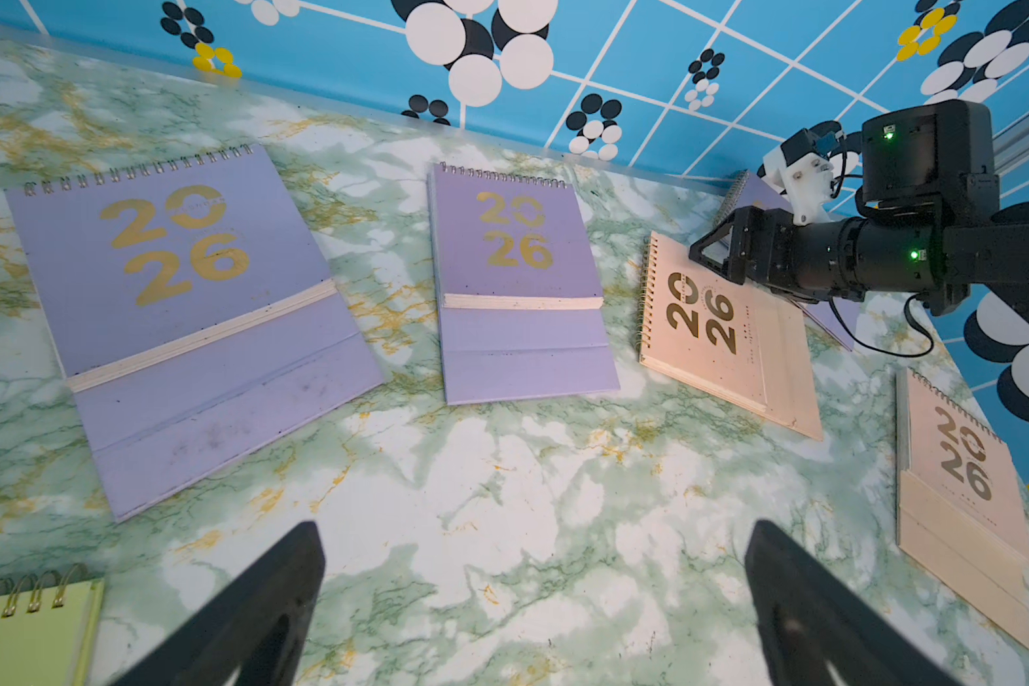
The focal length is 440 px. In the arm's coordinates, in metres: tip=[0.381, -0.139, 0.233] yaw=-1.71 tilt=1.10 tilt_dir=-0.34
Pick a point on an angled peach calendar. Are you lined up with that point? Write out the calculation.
Angled peach calendar: pixel (721, 328)
Where the gripper would land if it went straight down: (393, 590)
Offset right in the image: about 0.297 m
Offset up in the image: about 0.222 m
Image right, in the arm's axes = (cos(yaw), sin(yaw)) = (cos(-1.71), sin(-1.71)) = (-0.139, -0.990)
Image up, in the arm's axes = (-sin(yaw), cos(yaw)) = (0.990, -0.139)
Move = offset right * image right + offset up * image up = 0.297 * (-0.139, -0.990) + 0.222 * (0.990, -0.139) = (0.178, -0.325) m
Goal = tip + move = (0.381, -0.139) + (0.178, -0.325) = (0.559, -0.464) m
Distance to move = sqrt(0.178^2 + (-0.325)^2) = 0.371 m
Lined up (within 0.02 m)? 0.371 >= 0.02, so no
